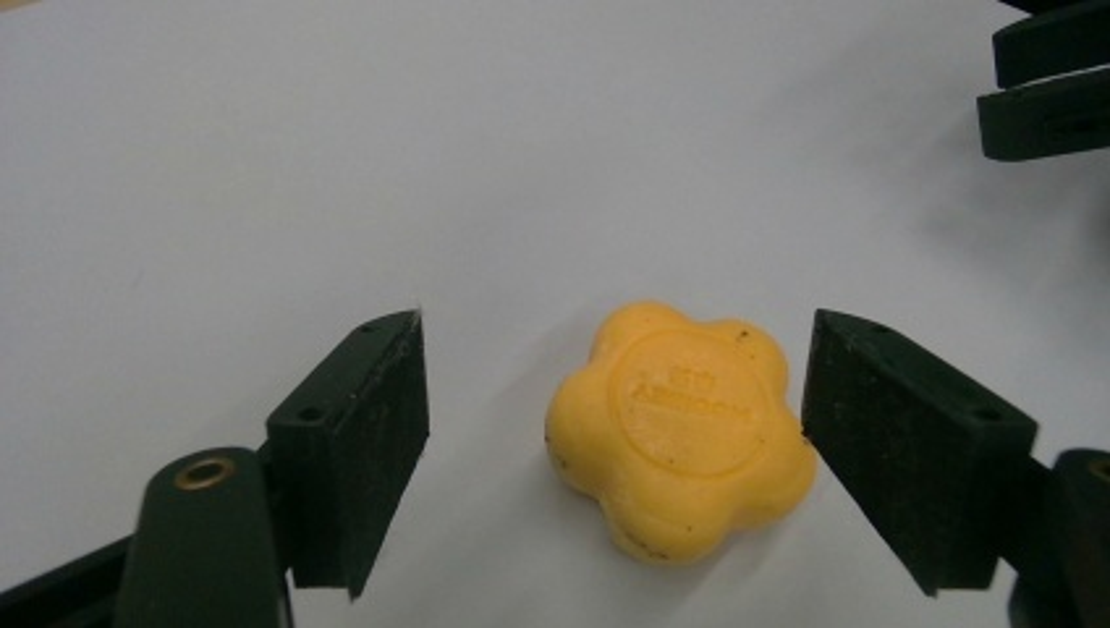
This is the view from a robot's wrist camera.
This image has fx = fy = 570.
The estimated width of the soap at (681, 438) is 6.2 cm.
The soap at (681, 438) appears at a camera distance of 12.8 cm.
